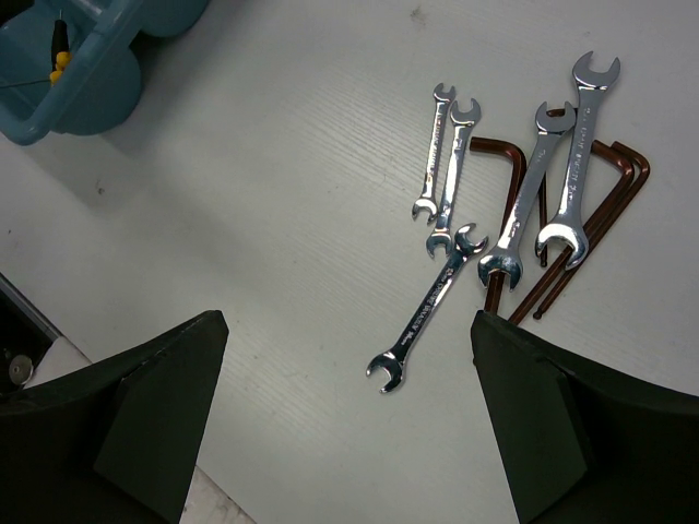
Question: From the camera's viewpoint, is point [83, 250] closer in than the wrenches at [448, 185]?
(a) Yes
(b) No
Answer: (b) No

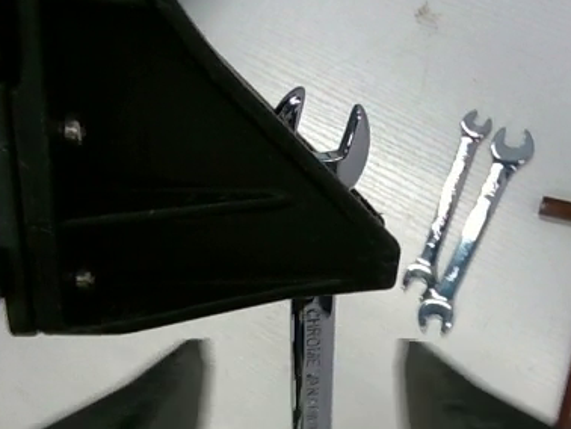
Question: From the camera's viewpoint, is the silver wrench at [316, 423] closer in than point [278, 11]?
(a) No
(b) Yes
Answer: (b) Yes

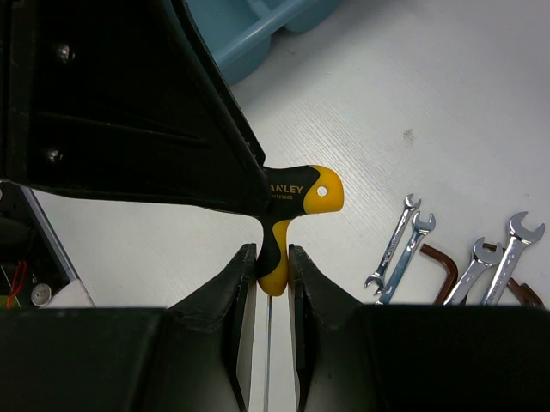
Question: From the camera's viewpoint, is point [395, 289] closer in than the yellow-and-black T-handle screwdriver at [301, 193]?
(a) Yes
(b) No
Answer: (b) No

